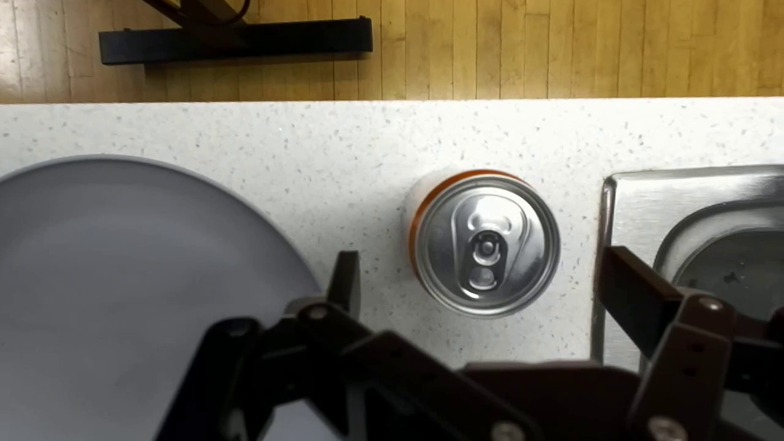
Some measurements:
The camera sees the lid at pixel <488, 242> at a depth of 0.163 m.
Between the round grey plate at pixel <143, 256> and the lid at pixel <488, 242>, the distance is 0.208 m.
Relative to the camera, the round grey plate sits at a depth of 0.263 m.
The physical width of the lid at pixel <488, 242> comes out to 0.053 m.
